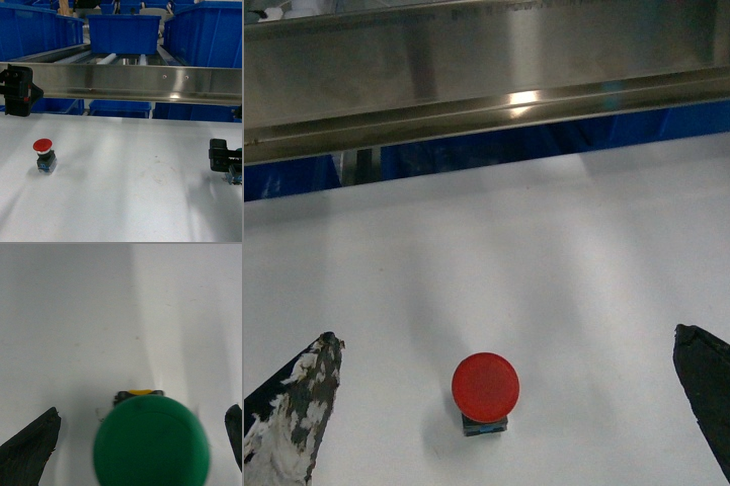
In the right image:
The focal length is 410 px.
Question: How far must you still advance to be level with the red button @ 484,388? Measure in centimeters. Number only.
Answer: 8.1

